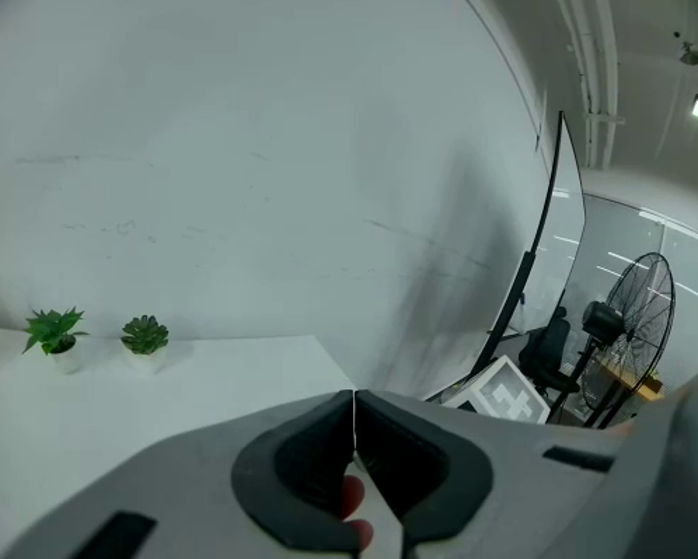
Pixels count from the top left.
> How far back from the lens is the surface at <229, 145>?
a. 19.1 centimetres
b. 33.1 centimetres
b. 33.1 centimetres
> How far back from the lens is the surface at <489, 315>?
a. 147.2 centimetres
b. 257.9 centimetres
a. 147.2 centimetres
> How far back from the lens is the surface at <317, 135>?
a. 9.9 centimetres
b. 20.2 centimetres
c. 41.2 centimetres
c. 41.2 centimetres
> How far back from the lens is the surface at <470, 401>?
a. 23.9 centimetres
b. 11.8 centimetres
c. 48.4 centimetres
b. 11.8 centimetres
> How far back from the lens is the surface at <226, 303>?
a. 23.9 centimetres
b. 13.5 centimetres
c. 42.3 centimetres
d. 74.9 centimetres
c. 42.3 centimetres
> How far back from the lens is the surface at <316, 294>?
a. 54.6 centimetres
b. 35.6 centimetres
a. 54.6 centimetres
